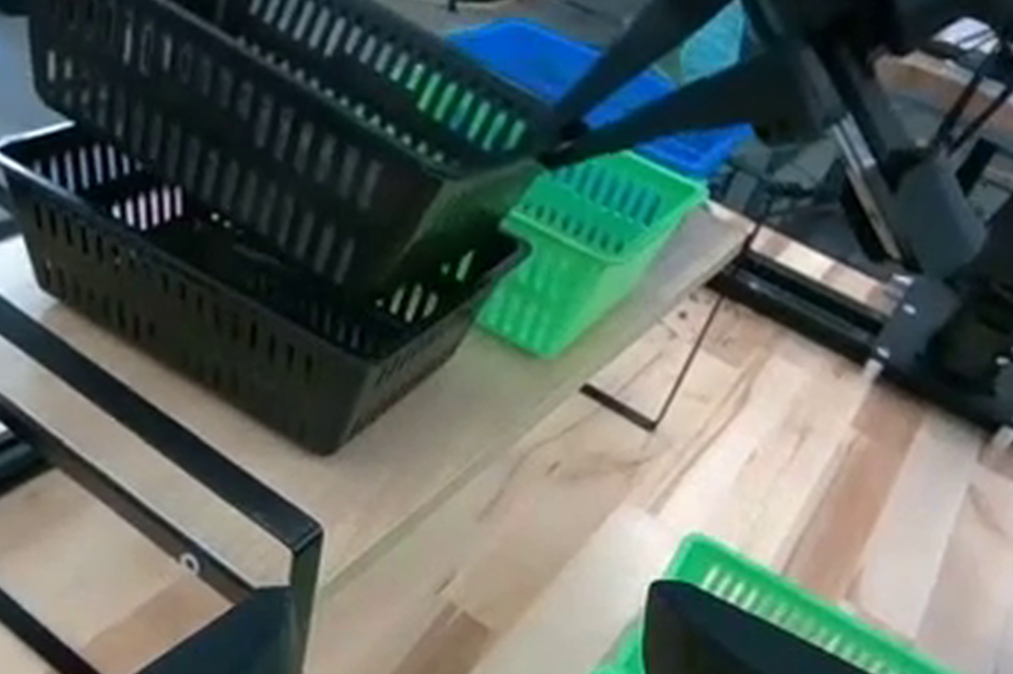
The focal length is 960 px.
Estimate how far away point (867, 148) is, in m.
0.288
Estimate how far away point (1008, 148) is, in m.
1.660
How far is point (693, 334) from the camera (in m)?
0.740
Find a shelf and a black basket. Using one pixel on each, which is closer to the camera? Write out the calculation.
Shelf: pixel (419, 440), depth: about 33.0 cm
Black basket: pixel (204, 298), depth: about 29.2 cm
Depths: 29.2 < 33.0
Closer: black basket
